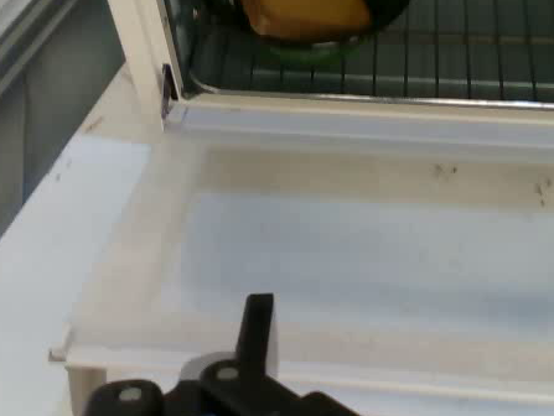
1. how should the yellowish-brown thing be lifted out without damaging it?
grip it gently, don't squeeze
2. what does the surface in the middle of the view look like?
it's a flat whitish panel with a few small dark marks on it.
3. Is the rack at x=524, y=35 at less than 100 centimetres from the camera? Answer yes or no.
Yes
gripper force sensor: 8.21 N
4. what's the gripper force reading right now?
8.21 N
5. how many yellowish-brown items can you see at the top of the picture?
there's just one.
